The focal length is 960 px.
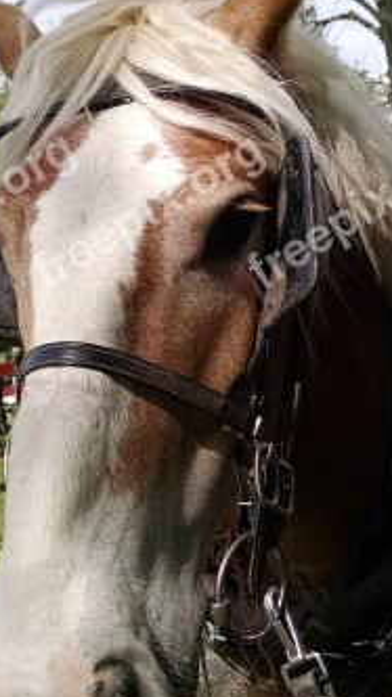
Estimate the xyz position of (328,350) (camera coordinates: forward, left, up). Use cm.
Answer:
(181, -25, 0)

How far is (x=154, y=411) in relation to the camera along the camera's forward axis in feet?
4.59

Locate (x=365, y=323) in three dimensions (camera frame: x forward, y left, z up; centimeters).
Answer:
(189, -33, 5)

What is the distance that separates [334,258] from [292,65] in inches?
14.7

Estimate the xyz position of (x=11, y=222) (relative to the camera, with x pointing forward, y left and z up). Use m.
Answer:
(1.65, 0.32, 0.22)

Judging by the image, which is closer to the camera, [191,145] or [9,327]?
[191,145]

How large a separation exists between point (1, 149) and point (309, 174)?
23.4 inches

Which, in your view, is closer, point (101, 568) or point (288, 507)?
point (101, 568)

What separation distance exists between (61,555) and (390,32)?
8645mm

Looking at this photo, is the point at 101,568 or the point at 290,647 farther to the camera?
the point at 290,647

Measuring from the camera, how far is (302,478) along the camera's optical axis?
1835mm

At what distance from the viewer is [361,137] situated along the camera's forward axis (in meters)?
1.89

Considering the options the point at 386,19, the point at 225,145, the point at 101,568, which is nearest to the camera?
the point at 101,568

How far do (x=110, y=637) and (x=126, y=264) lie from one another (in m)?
0.52

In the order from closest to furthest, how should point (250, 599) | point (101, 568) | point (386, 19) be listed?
point (101, 568) → point (250, 599) → point (386, 19)

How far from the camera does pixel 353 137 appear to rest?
1864mm

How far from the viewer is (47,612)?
130 centimetres

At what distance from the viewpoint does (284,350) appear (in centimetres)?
160

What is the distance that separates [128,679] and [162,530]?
203 millimetres

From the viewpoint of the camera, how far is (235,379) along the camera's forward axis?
1488mm

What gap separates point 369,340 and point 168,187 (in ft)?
2.00

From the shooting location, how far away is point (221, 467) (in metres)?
1.50

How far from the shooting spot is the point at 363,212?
1.81 meters
